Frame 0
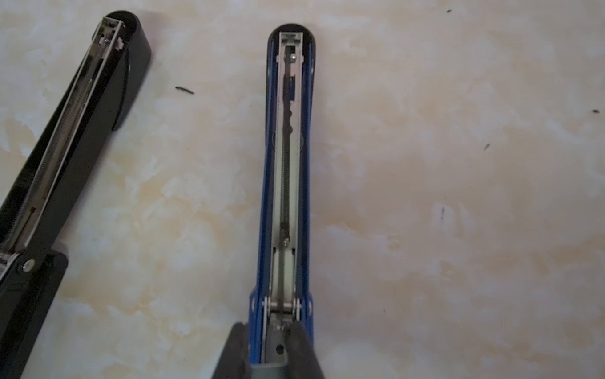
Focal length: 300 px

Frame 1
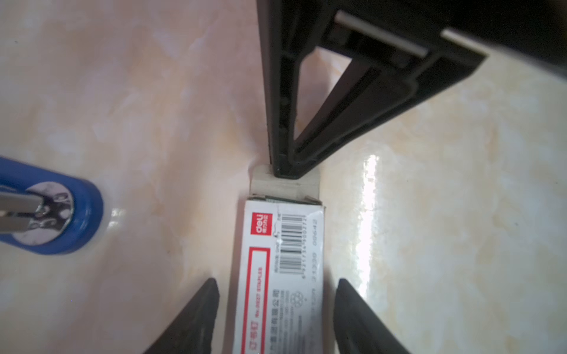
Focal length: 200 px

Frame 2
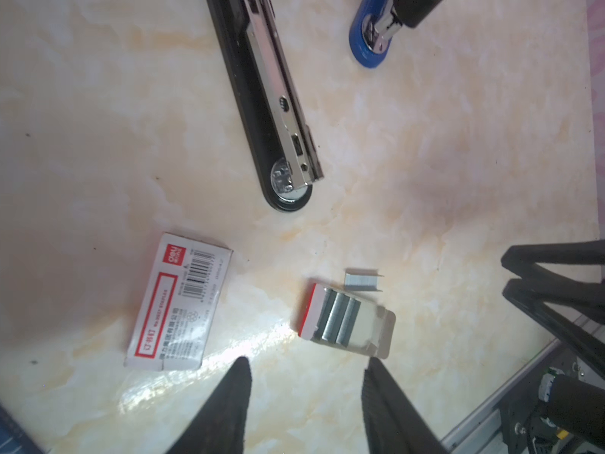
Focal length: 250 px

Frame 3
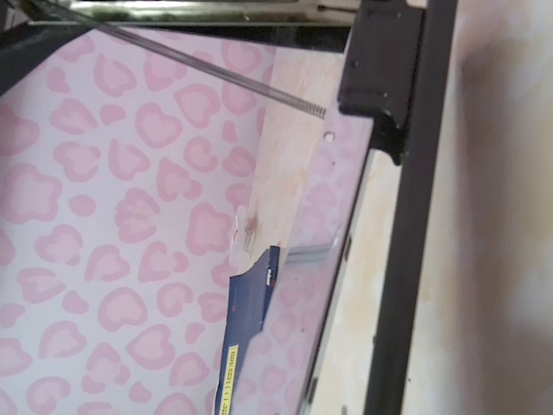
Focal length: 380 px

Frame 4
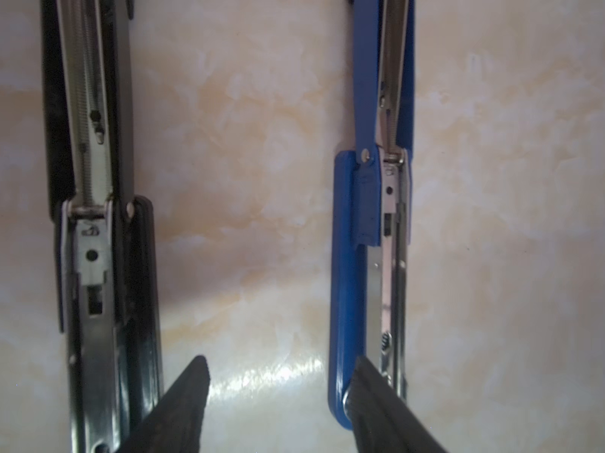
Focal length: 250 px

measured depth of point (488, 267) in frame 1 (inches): 4.1
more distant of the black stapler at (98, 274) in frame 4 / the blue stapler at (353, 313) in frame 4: blue stapler
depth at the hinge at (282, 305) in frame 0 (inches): 5.3
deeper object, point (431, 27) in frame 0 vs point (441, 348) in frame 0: point (431, 27) in frame 0
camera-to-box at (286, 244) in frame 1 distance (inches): 3.6
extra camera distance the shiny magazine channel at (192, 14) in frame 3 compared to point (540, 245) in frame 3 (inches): 2.4
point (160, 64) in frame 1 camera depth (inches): 4.9
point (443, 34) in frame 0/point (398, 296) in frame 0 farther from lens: point (443, 34) in frame 0
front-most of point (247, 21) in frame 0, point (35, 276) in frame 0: point (35, 276) in frame 0
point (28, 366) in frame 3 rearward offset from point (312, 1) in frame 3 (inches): 21.7
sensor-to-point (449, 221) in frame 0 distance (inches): 7.0
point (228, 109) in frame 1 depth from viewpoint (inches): 4.7
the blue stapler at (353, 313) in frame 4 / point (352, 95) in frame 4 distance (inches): 4.5
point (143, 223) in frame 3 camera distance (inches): 28.2
